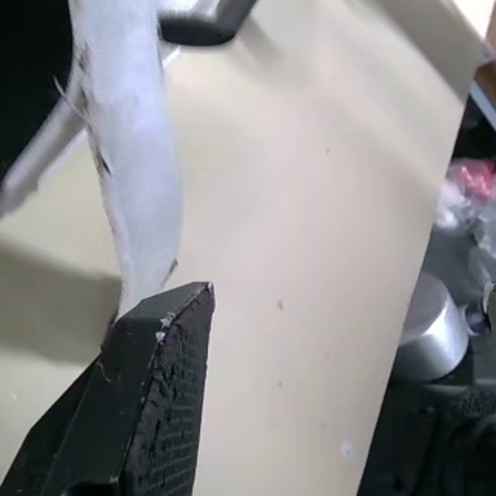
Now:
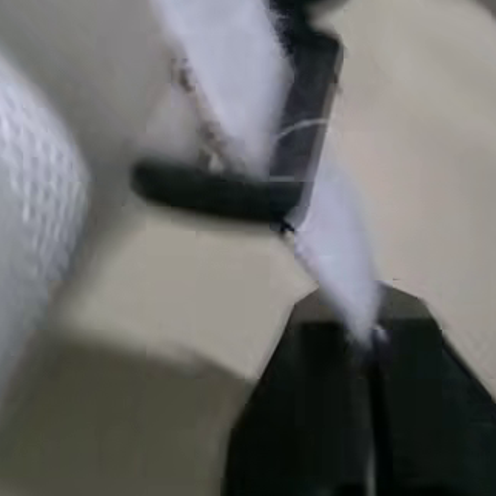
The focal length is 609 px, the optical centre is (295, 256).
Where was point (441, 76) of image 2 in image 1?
[356, 73]
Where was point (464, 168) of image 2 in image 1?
[361, 143]
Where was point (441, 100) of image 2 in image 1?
[352, 90]
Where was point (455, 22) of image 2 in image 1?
[376, 37]
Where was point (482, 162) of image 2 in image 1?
[377, 142]
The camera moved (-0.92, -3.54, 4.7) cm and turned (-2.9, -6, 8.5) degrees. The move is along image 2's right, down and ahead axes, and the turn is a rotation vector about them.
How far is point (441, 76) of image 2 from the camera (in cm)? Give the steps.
Same point in image 1: (356, 73)
Lens distortion: small
With the camera's turn undone = (356, 73) rotated by (2.9, 6, -8.5) degrees = (392, 24)
Disparity in y = 24 - 76 = -52 px
Pixels from centre = 24 - 256 = -232 px
Depth = (focal length * move down - pixels from centre * move ahead) / disparity = (609 * (-3.54) - (-232) * 4.7) / (-52) = (-2155.86 - (-1090.4)) / (-52) = -1065.46 / (-52) = 20.5 cm
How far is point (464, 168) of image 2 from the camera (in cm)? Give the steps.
Same point in image 1: (361, 143)
Lens distortion: small
With the camera's turn undone = (361, 143) rotated by (2.9, 6, -8.5) degrees = (407, 95)
Disparity in y = 95 - 168 = -73 px
Pixels from centre = 95 - 256 = -161 px
Depth = (focal length * move down - pixels from centre * move ahead) / disparity = (609 * (-3.54) - (-161) * 4.7) / (-73) = (-2155.86 - (-756.7)) / (-73) = -1399.16 / (-73) = 19.2 cm
